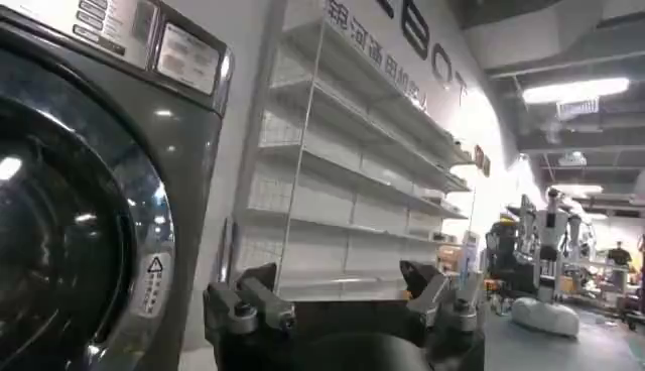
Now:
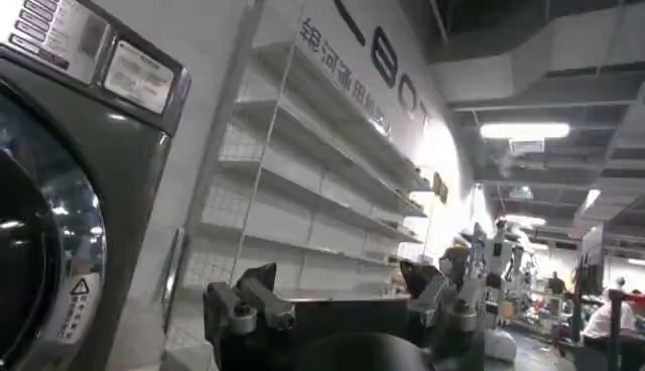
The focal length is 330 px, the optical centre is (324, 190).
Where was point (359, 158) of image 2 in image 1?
[396, 135]
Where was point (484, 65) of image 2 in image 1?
[524, 23]
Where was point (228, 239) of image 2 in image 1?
[275, 224]
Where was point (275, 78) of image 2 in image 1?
[307, 59]
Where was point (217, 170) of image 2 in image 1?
[258, 157]
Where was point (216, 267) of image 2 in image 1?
[265, 251]
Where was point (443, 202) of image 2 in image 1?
[487, 174]
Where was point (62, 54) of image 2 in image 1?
[119, 41]
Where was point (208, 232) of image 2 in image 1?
[255, 218]
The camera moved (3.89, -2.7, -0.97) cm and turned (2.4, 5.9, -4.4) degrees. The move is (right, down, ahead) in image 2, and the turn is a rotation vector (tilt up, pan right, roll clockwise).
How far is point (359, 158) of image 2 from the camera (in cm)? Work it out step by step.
In image 1: (396, 135)
Lens distortion: small
With the camera's turn undone = (396, 135) rotated by (-2.4, -5.9, 4.4) degrees = (364, 154)
Disparity in x = 364 − 359 = 5 px, too small to triangulate
Depth ≈ 234.9 cm
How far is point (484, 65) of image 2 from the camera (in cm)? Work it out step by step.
In image 1: (524, 23)
Lens distortion: small
With the camera's turn undone = (524, 23) rotated by (-2.4, -5.9, 4.4) degrees = (488, 62)
Disparity in x = 488 − 484 = 4 px, too small to triangulate
Depth ≈ 288.5 cm
